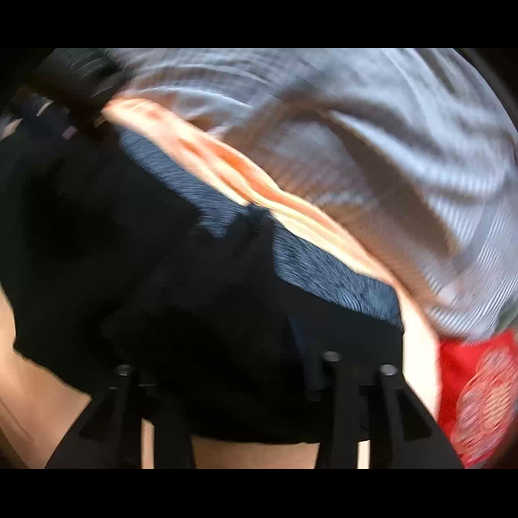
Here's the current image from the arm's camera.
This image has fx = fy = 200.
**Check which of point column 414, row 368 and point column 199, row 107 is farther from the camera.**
Point column 414, row 368.

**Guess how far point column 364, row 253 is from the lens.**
23.5 cm.

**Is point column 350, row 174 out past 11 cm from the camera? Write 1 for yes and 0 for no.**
1

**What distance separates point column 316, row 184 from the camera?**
19.4 cm.

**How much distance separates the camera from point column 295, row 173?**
19.5 cm.

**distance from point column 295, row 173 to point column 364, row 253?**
13.6 cm.

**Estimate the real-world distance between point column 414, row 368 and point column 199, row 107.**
44.6 cm.

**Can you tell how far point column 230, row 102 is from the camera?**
14.8 cm.

